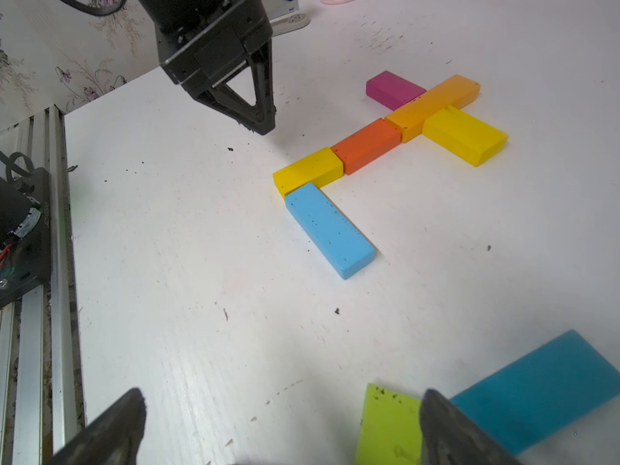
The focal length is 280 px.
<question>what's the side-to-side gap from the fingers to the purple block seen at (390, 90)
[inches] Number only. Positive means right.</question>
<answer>+4.7</answer>
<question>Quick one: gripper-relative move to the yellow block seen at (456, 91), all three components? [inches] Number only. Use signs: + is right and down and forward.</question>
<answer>+6.8, -3.6, +9.6</answer>
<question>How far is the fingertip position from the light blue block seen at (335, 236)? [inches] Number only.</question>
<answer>5.5</answer>
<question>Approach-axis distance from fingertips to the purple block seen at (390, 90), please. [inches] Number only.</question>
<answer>10.7</answer>
